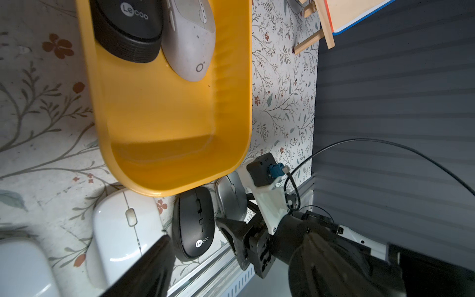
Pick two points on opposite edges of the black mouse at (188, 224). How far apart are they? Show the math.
True size ~ 5.7 cm
Edge pixels: (172, 224), (214, 224)
Size in pixels = 214 - 172 = 42 px
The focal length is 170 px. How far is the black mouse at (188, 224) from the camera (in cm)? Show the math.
Distance from the camera = focal length * true size / size in pixels = 170 * 5.7 / 42 = 23.1 cm
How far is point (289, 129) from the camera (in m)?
0.461
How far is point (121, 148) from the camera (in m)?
0.167
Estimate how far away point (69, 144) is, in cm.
14.1
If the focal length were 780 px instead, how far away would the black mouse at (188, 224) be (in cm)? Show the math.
Distance from the camera = focal length * true size / size in pixels = 780 * 5.7 / 42 = 105.9 cm
